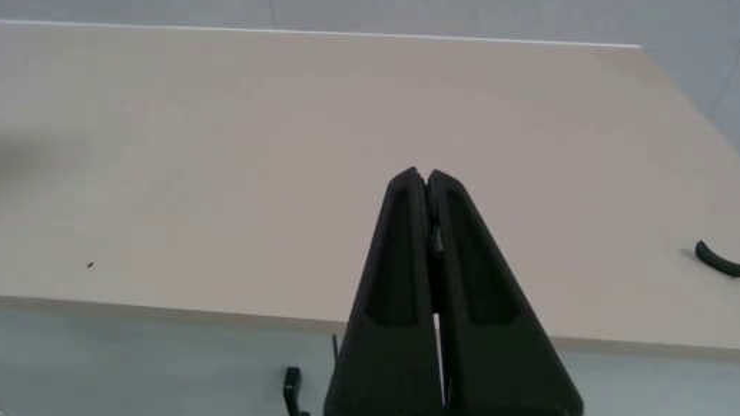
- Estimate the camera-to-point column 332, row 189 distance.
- Roughly 46.1 cm.
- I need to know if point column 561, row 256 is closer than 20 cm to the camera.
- no
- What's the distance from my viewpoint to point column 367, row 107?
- I'd estimate 57.8 cm.
